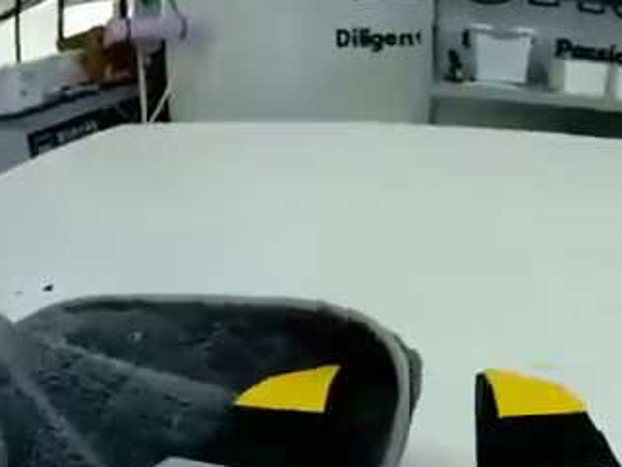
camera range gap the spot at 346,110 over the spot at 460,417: 223 cm.
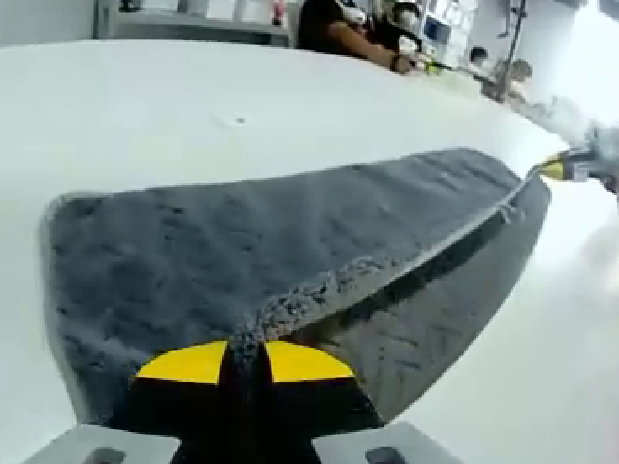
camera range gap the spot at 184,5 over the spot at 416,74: 51 cm.
